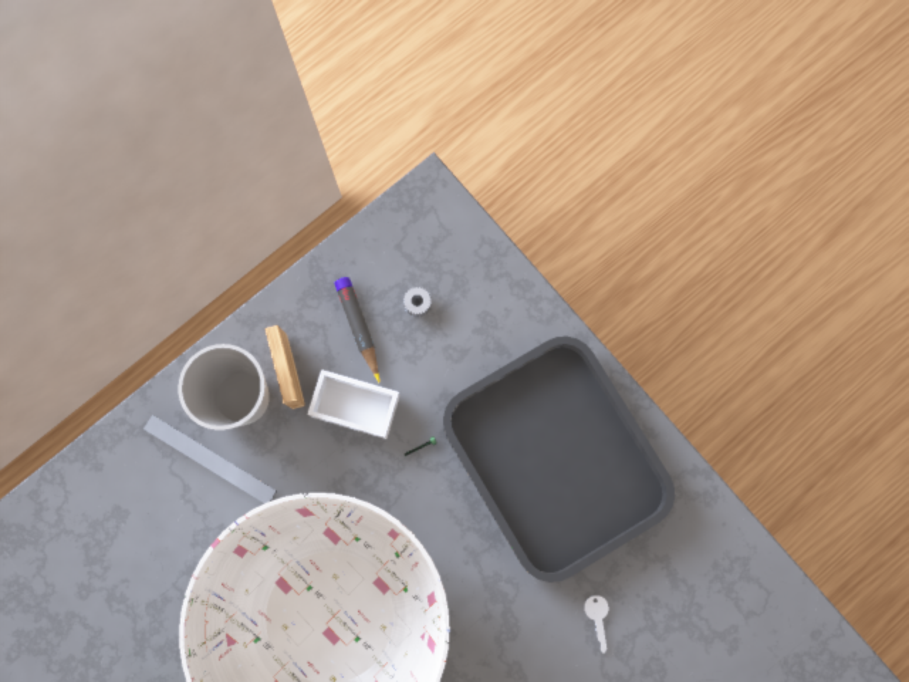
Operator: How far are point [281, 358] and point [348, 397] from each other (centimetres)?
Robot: About 7.5 cm.
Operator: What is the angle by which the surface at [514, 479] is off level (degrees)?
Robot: About 0°.
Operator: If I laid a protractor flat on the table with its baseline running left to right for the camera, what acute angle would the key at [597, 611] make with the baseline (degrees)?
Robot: About 73°.
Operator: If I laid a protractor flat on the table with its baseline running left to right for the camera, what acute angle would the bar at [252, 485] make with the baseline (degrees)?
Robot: About 31°.
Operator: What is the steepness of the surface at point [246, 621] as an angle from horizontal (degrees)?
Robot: About 42°.
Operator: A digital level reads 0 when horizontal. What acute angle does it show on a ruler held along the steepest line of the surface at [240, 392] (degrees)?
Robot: About 0°.
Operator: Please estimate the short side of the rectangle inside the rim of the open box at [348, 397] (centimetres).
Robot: About 3.3 cm.
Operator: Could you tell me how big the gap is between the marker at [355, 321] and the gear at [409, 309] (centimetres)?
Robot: About 3.7 cm.
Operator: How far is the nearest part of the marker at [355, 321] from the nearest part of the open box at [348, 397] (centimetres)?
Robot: About 0.5 cm.
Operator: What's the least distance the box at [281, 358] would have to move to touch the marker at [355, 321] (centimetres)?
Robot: About 5.6 cm.
